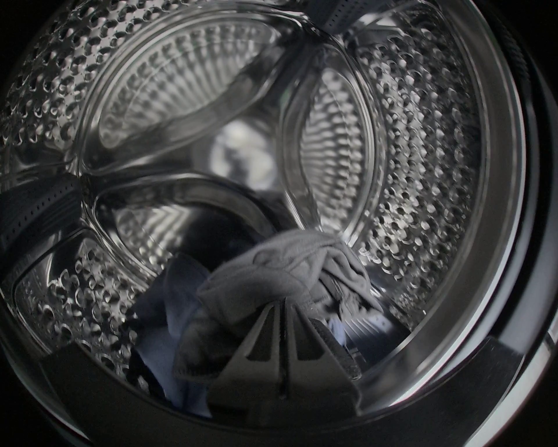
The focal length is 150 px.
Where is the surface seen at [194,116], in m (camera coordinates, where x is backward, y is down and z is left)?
(-0.139, -0.125, 0.099)

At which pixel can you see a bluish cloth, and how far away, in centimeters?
[159, 302], 11.7 centimeters

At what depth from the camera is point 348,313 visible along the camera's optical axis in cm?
11.5

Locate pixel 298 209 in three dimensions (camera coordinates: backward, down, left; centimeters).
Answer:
(-21.3, -2.0, -2.8)

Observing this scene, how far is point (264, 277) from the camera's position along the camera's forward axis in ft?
0.305

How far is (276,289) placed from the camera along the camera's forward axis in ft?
0.300

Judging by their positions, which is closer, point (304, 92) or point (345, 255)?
point (345, 255)

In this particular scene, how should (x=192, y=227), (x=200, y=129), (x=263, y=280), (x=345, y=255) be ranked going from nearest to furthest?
(x=263, y=280), (x=345, y=255), (x=200, y=129), (x=192, y=227)

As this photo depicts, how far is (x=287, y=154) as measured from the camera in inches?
7.00

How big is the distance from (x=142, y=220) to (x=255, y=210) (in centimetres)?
16.8

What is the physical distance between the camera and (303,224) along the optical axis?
0.745 feet

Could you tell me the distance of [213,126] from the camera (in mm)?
149

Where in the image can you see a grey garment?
(279, 268)

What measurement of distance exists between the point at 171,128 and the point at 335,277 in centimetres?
23.9

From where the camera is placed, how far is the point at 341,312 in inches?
4.45

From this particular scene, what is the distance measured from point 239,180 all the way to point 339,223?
210mm

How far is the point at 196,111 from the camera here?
13.7cm

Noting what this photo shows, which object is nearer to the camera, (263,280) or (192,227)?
(263,280)

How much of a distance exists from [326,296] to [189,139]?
0.220 m
